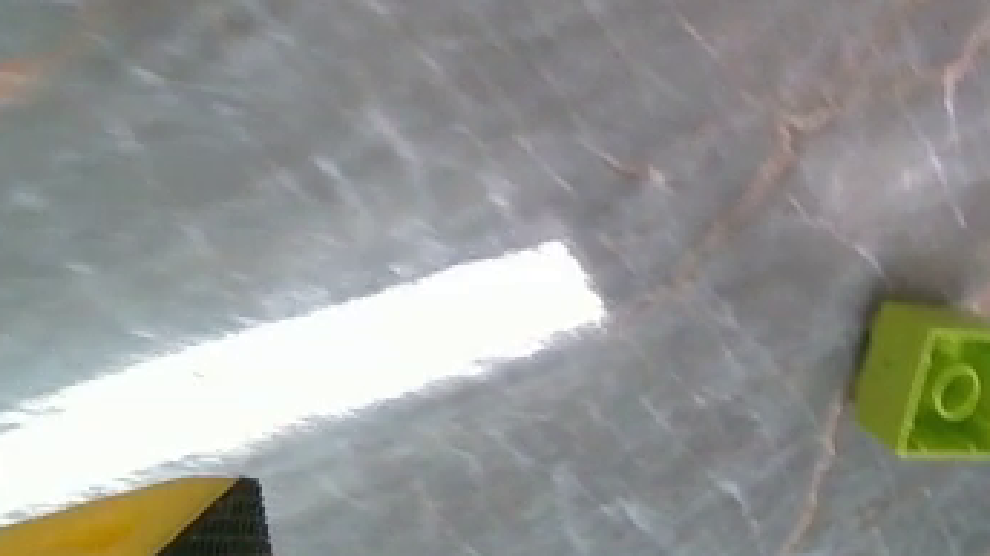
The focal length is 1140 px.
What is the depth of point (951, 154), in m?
0.283
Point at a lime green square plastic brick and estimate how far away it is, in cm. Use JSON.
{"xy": [936, 381], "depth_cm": 26.6}
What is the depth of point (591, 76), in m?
0.236
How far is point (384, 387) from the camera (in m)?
0.230
